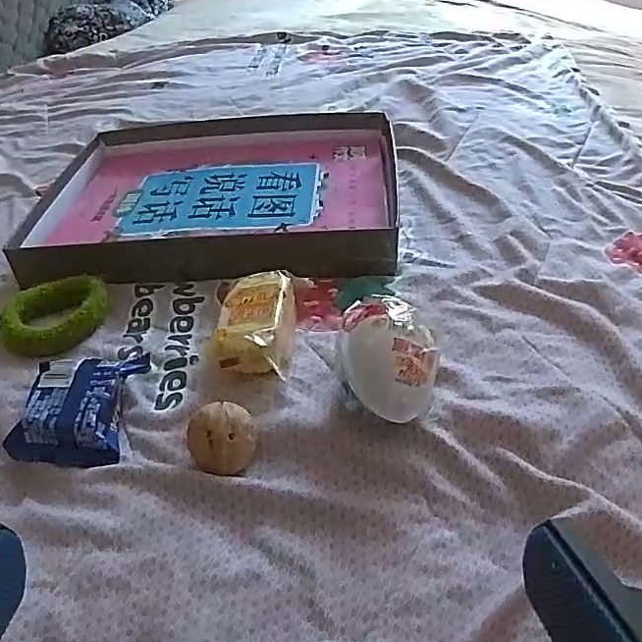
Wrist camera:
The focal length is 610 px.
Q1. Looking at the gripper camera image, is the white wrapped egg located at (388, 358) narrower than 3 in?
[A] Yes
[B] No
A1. A

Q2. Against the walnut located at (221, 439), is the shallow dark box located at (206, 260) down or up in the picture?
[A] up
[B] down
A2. A

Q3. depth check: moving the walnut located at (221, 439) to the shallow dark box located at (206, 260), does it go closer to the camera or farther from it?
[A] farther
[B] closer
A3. A

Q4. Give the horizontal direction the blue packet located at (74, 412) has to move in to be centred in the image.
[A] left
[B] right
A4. B

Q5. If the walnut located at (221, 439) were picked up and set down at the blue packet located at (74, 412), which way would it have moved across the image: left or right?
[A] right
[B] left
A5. B

